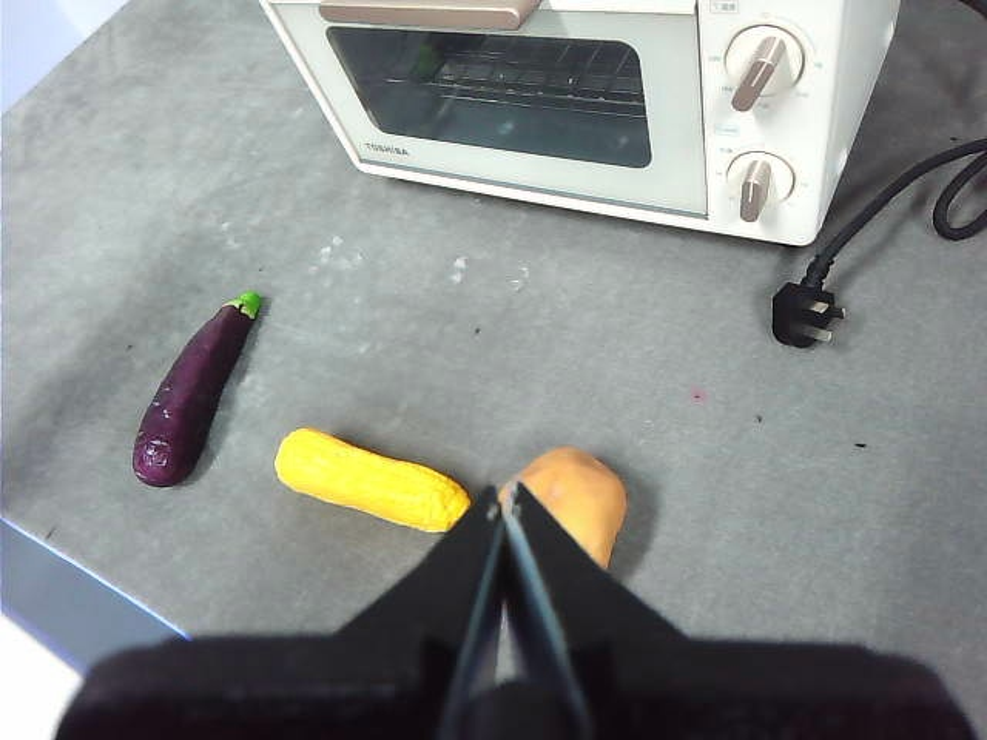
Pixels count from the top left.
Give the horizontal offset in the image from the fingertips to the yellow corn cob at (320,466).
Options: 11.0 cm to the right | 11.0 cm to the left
11.0 cm to the left
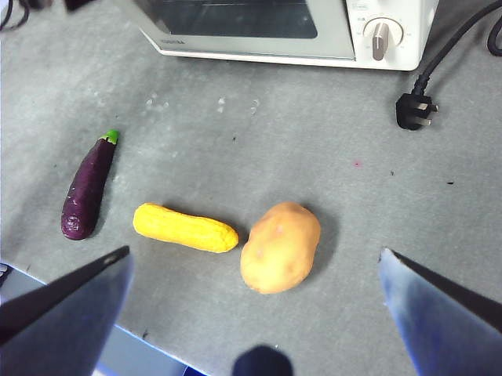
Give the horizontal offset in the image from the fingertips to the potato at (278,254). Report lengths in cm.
1.9 cm to the right
